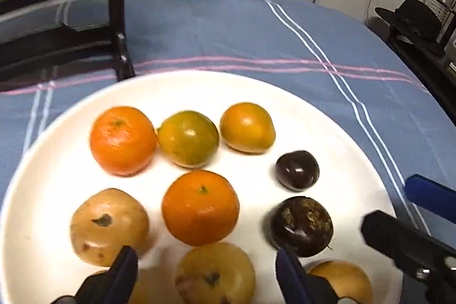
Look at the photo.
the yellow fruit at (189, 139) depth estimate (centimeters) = 17.5
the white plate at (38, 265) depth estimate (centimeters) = 13.6
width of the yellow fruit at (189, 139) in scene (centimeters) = 4.0
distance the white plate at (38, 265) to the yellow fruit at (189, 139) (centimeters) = 12.2
